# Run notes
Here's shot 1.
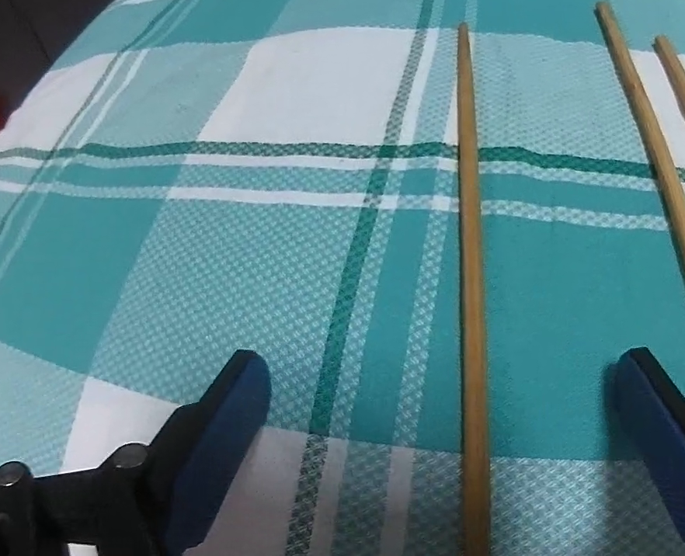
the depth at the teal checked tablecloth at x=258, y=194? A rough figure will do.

about 16 cm

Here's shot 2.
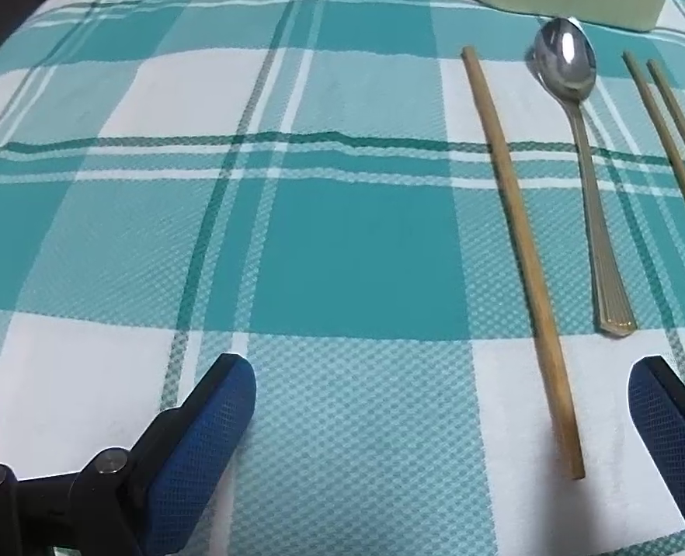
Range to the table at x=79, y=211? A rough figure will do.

about 19 cm

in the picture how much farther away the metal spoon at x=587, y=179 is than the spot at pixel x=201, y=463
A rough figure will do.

about 9 cm

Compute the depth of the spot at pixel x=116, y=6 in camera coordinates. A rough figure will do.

about 30 cm

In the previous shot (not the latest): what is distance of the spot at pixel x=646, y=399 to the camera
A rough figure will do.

about 8 cm

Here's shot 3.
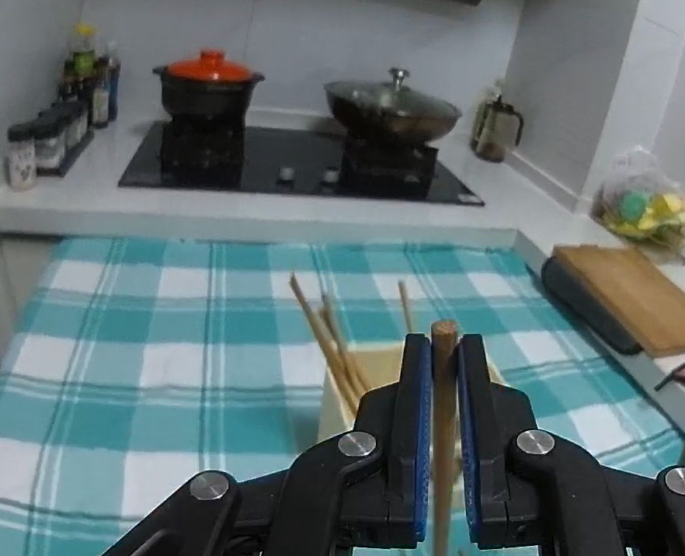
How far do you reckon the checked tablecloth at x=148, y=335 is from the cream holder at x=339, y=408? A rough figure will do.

about 32 cm

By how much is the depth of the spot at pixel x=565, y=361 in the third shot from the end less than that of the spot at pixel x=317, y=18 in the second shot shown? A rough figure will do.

16 cm

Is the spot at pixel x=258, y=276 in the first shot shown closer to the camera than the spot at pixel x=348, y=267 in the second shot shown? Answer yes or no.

yes

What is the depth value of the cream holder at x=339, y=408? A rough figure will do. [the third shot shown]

about 39 cm

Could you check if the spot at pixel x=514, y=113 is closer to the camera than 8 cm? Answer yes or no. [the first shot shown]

no

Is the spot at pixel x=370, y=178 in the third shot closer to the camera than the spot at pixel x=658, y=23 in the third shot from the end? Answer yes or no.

no

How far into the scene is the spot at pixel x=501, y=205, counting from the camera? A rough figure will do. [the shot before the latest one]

about 18 cm

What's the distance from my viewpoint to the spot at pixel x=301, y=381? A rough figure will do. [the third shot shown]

about 57 cm

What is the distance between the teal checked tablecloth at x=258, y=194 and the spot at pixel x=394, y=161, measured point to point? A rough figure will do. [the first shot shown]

about 5 cm

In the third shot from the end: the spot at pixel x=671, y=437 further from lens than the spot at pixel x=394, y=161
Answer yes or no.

no

